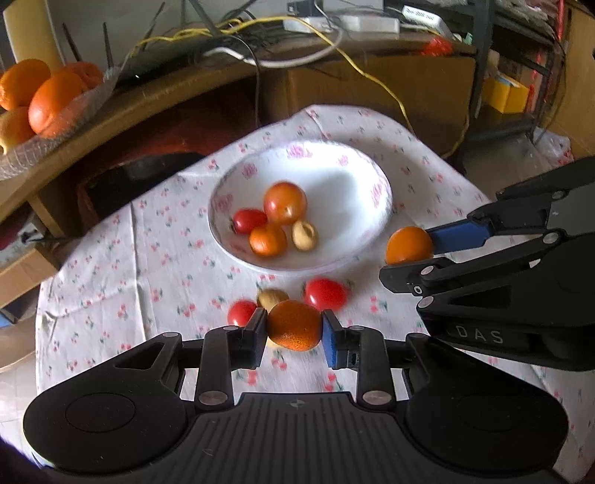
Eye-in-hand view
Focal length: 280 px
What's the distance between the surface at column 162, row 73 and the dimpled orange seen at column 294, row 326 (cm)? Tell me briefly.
Estimated: 40.3 cm.
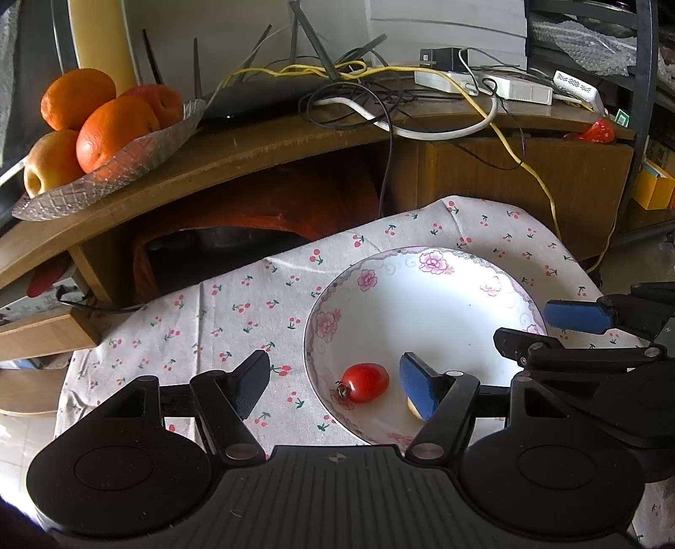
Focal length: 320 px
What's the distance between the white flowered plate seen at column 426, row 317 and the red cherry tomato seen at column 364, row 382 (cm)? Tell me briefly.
Estimated: 8.8 cm.
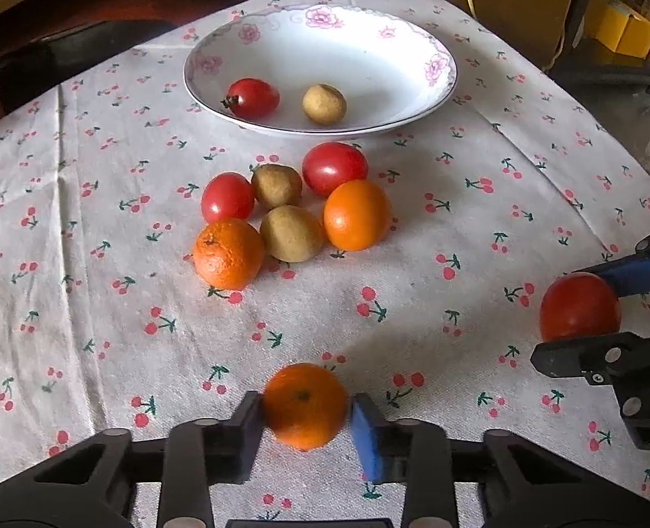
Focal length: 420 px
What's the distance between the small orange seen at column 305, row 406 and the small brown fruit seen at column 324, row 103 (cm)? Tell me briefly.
Estimated: 17.2 cm.
